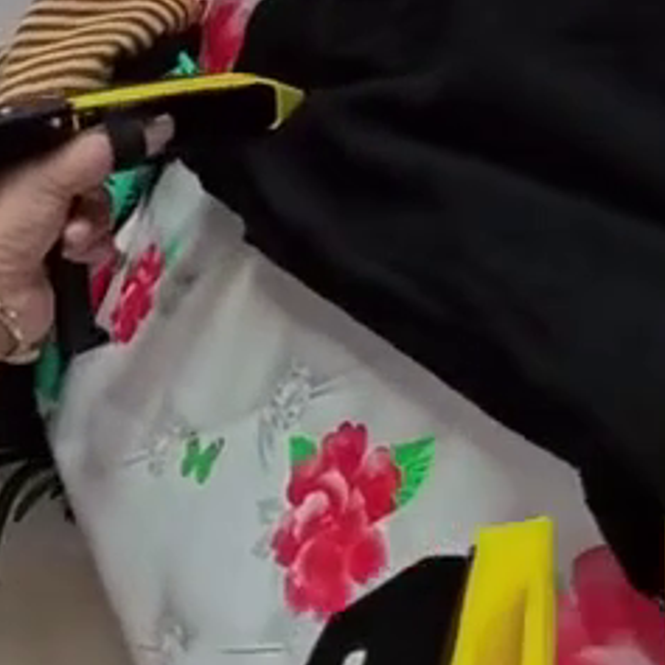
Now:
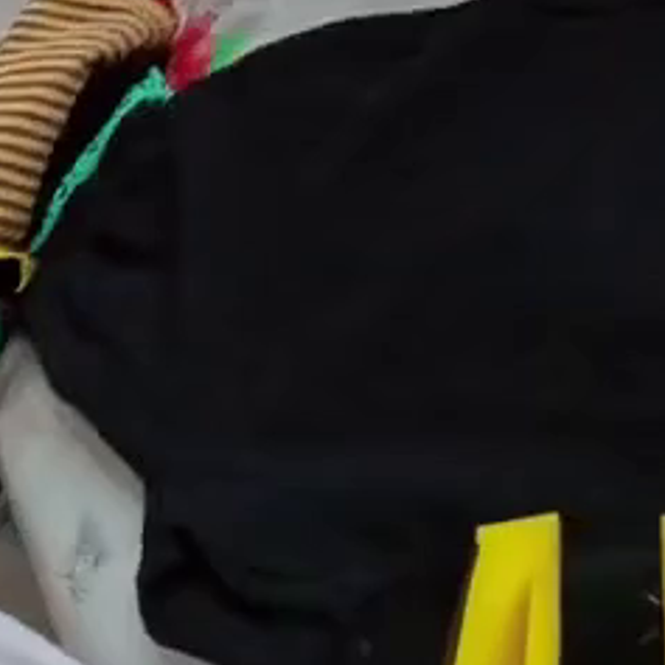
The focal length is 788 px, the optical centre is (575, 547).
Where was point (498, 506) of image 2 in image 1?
out of view
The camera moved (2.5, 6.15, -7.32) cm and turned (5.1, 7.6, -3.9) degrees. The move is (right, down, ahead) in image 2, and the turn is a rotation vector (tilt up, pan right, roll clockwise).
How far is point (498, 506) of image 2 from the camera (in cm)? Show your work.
In image 1: out of view, so can't triangulate
Depth by eye ≈ 28.0 cm
